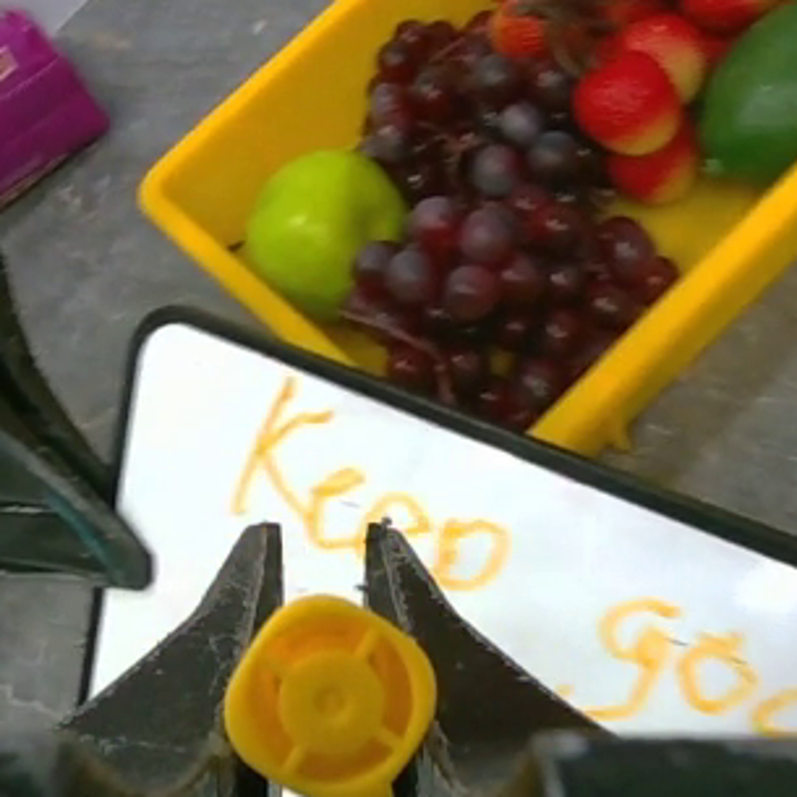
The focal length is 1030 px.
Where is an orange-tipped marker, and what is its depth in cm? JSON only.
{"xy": [327, 706], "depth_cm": 7.9}
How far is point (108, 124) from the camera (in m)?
0.60
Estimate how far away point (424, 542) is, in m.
0.27
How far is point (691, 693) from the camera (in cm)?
23.4
